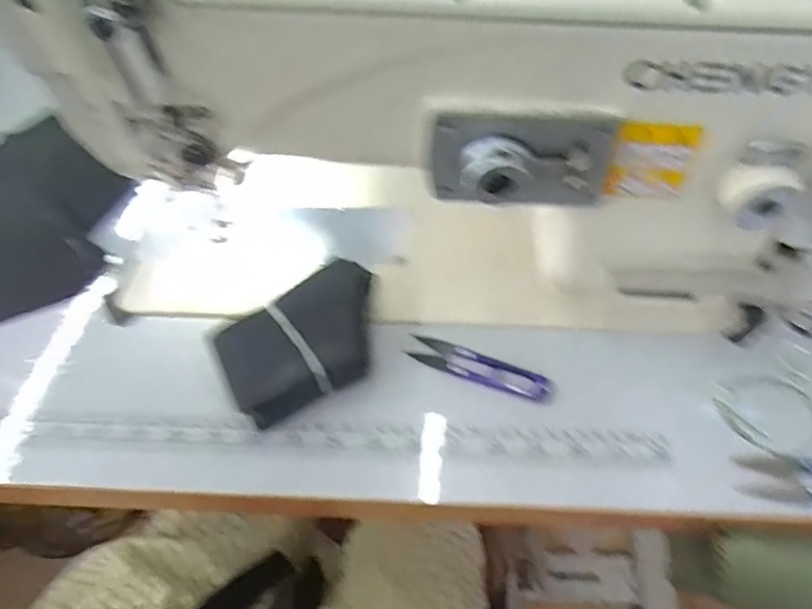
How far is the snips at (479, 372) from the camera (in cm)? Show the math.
Edges: (413, 336), (553, 387)
Real size ≈ 10.2 cm
Apparent size = √((553 − 413)² + (387 − 336)²) = 149 px
Focal length ≈ 570 px
Distance from the camera = focal length × real size ÷ apparent size = 570 × 10.2 ÷ 149 = 39.0 cm
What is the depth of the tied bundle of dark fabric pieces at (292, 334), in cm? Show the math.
Edges: (220, 366), (372, 273)
Real size ≈ 12.0 cm
Apparent size = √((372 − 220)² + (366 − 273)²) = 178 px
Distance from the camera = focal length × real size ÷ apparent size = 570 × 12.0 ÷ 178 = 38.4 cm
